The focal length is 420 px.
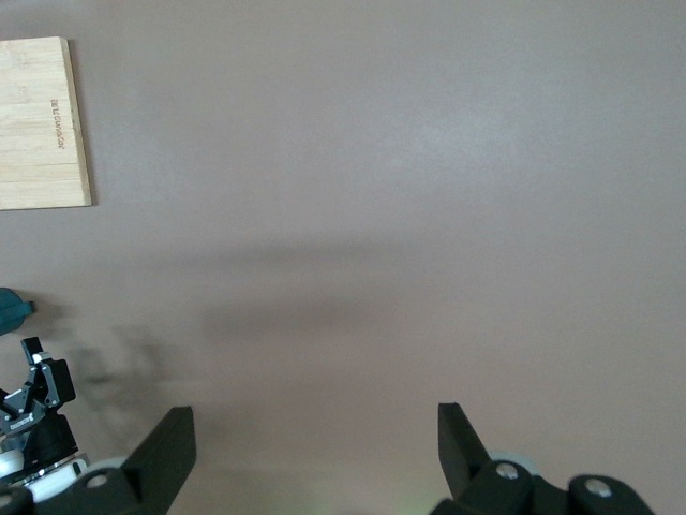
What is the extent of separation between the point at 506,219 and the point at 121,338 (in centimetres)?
62.4

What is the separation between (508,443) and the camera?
2.099 ft

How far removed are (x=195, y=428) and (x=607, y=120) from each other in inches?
30.30

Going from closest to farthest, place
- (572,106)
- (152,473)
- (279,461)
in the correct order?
(152,473) → (572,106) → (279,461)

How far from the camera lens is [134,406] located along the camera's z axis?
27.21 inches

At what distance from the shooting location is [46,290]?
66.7cm

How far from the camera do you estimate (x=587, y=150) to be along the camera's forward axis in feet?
1.81

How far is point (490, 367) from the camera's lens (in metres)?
0.62

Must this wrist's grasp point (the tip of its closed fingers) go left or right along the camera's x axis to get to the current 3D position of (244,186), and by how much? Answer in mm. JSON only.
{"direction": "left", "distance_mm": 136}

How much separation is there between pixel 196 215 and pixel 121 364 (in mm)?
287

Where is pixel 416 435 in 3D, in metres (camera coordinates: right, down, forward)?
(0.111, 0.277, 0.651)

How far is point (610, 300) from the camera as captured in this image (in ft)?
1.92

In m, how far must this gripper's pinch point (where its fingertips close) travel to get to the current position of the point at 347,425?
0.54

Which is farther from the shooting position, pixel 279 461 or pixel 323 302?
pixel 279 461

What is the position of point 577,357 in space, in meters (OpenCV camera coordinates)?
(0.340, 0.145, 0.605)

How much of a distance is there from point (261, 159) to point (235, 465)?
50.4 cm

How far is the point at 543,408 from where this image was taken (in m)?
0.62

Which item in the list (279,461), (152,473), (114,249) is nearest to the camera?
(152,473)

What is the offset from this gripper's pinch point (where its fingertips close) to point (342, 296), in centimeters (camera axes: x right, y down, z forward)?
(0.6, -0.4, 45.8)

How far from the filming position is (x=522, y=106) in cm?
55.1

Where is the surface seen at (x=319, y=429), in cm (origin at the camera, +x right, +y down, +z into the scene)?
(-4.1, 27.4, 66.6)

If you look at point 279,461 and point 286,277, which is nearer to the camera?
point 286,277

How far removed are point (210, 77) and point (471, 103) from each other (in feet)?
1.19

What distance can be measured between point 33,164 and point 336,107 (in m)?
0.46

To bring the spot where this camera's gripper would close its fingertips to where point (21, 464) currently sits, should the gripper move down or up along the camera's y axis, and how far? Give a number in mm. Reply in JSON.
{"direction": "down", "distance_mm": 166}

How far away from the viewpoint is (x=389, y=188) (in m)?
0.59
